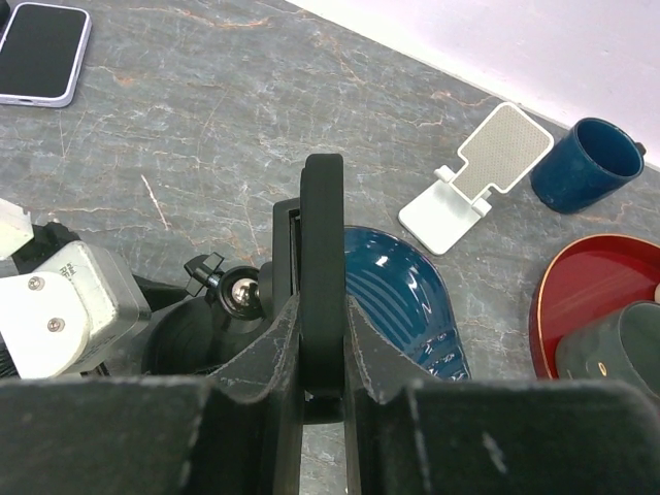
The surface at [287, 31] is at a depth of 554 millimetres.
Checking the surface at [111, 171] against the surface at [316, 396], the farther from the camera turns out to be the surface at [111, 171].
Seen from the camera, the surface at [608, 100] lies at a depth of 577 millimetres.
Of the surface at [290, 435] and the surface at [417, 298], the one with the larger depth is the surface at [417, 298].
